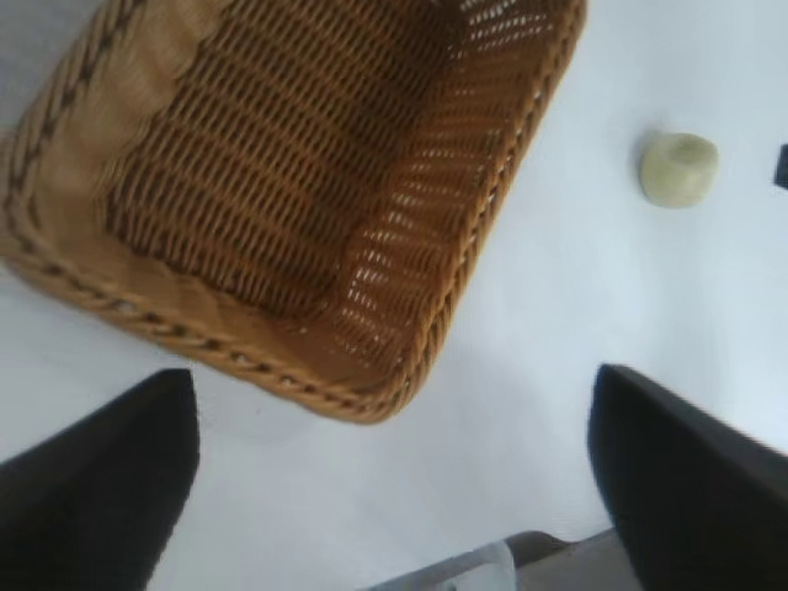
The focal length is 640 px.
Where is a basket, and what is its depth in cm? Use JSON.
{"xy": [264, 184], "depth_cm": 34.2}
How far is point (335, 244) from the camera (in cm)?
36.5
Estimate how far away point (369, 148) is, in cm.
37.6
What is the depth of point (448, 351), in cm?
43.0
